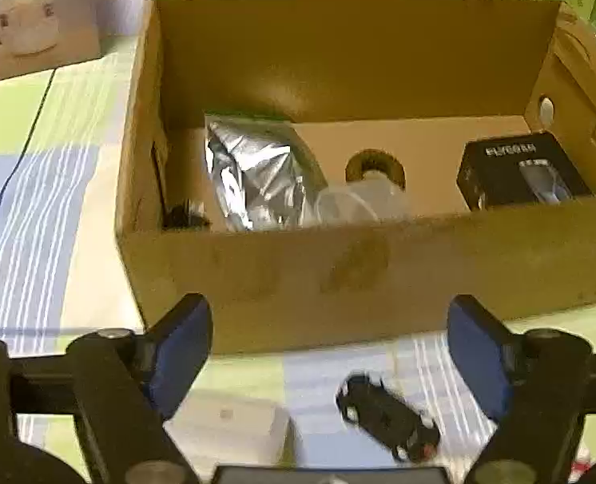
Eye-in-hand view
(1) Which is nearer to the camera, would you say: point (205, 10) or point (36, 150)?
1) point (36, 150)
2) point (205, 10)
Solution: 2
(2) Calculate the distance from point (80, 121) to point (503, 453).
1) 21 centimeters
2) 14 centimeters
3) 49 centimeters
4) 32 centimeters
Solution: 3
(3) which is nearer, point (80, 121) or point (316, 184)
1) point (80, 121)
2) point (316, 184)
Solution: 2
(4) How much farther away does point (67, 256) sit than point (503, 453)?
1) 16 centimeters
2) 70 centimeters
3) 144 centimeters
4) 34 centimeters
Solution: 4
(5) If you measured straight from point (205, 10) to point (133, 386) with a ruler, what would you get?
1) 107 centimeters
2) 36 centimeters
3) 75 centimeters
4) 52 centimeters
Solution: 2
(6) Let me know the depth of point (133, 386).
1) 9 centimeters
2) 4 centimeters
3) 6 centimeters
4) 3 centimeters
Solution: 1
